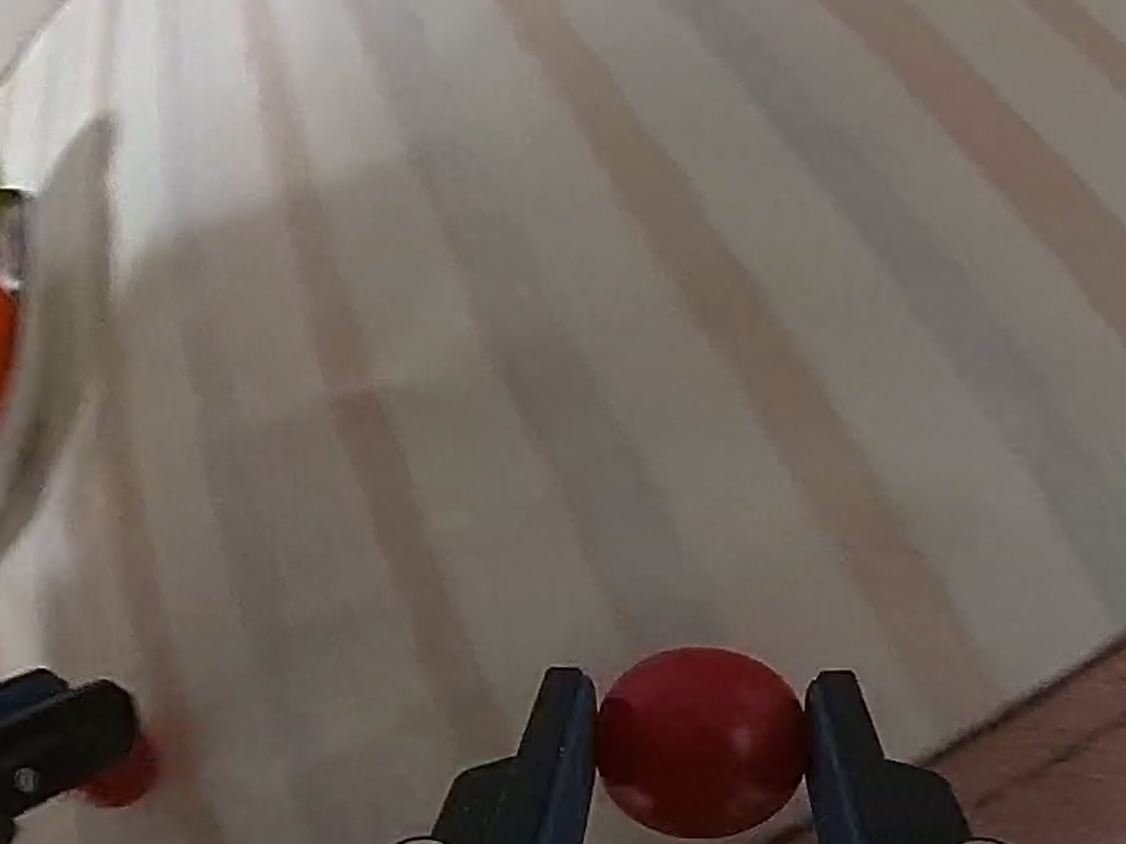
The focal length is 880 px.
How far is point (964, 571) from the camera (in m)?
0.150
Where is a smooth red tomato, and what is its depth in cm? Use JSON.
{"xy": [699, 758], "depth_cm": 11.0}
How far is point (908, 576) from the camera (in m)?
0.152
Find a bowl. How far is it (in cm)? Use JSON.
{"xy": [24, 417], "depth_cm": 19.9}
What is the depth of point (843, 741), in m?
0.098
